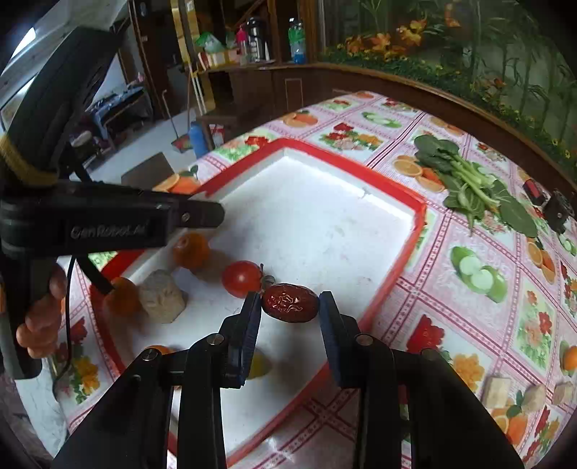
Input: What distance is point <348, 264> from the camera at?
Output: about 18.5 centimeters
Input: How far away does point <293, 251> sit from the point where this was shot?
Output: about 19.7 centimeters
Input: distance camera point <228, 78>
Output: about 146.7 centimeters
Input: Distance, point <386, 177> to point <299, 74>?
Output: about 126.1 centimeters
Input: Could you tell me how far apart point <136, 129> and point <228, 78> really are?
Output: about 236.8 centimeters
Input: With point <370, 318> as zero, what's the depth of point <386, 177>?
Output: about 7.9 centimeters
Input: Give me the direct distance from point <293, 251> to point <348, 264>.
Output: about 5.0 centimeters
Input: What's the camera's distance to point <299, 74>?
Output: about 105.9 centimeters
